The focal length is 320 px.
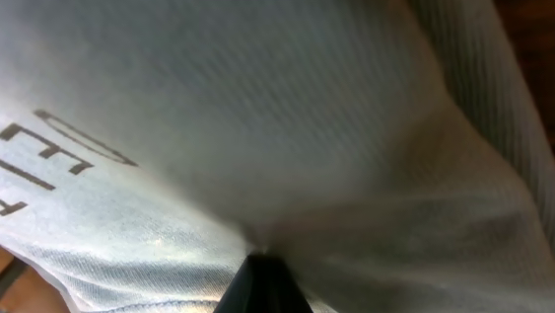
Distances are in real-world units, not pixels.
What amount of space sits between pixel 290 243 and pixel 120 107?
0.175 feet

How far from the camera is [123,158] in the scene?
2.96 inches

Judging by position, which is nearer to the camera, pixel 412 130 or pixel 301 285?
pixel 412 130

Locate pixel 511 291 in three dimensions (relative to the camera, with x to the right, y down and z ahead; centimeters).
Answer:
(5.9, 3.4, 8.3)

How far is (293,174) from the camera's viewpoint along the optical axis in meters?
0.069

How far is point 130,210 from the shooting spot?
89 mm

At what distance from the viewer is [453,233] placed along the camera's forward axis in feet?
0.245

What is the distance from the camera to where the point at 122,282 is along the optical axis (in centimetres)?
11.6

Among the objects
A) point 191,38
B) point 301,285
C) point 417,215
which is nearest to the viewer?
point 191,38

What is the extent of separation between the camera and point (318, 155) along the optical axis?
65 mm

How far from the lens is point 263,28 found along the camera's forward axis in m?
0.051

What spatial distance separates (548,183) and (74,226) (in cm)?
12.7

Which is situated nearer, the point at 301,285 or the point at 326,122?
the point at 326,122

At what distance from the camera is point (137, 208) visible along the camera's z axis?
0.088m

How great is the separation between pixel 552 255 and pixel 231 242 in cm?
7.8

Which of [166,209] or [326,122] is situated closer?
[326,122]

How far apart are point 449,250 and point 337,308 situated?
42 millimetres

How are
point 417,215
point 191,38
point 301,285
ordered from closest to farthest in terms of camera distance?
point 191,38 < point 417,215 < point 301,285

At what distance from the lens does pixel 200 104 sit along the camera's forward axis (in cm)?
6.1

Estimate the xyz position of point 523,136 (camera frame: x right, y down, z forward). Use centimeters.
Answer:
(4.8, -0.4, 6.4)

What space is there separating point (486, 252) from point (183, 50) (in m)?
0.079

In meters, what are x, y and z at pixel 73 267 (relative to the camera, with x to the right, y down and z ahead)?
(-0.078, 0.042, 0.117)
